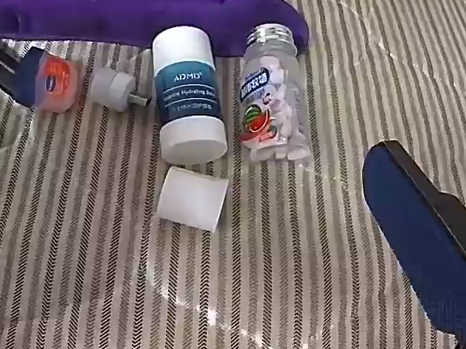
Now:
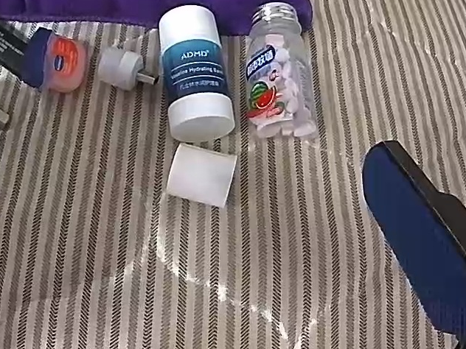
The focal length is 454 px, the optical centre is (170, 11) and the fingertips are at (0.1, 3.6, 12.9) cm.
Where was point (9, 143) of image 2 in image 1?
out of view
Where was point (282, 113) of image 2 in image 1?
[275, 136]
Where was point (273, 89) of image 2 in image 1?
[267, 112]
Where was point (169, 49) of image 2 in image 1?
[162, 71]
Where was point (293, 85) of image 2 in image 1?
[288, 108]
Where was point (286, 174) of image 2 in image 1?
[279, 199]
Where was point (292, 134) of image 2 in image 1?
[286, 158]
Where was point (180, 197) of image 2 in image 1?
[170, 221]
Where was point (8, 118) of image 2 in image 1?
out of view
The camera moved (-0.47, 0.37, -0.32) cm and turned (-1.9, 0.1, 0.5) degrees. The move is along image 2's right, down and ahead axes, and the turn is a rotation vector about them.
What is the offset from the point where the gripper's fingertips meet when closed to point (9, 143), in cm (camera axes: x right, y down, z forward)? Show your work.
In image 1: out of view, so can't triangulate
Estimated depth ≈ 25.1 cm
Right of the camera ≈ -9.7 cm
Down from the camera ≈ 7.9 cm
Offset = (right, down, depth) - fingertips = (-9.7, 7.9, 25.1) - (0.1, 3.6, 12.9) = (-9.8, 4.3, 12.2) cm
Between the fingers? no
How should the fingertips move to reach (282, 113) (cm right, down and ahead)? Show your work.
In image 1: (275, 136)
Lens distortion: small
Corrected for the turn = (275, 136) rotated by (1.9, -0.1, -0.5) degrees = (274, 119)
Parallax in x = 274 - 282 = -8 px, too small to triangulate
Estimated depth ≈ 22.9 cm
Right of the camera ≈ 5.8 cm
Down from the camera ≈ 5.3 cm
Offset = (right, down, depth) - fingertips = (5.8, 5.3, 22.9) - (0.1, 3.6, 12.9) = (5.7, 1.7, 10.0) cm
Between the fingers? no
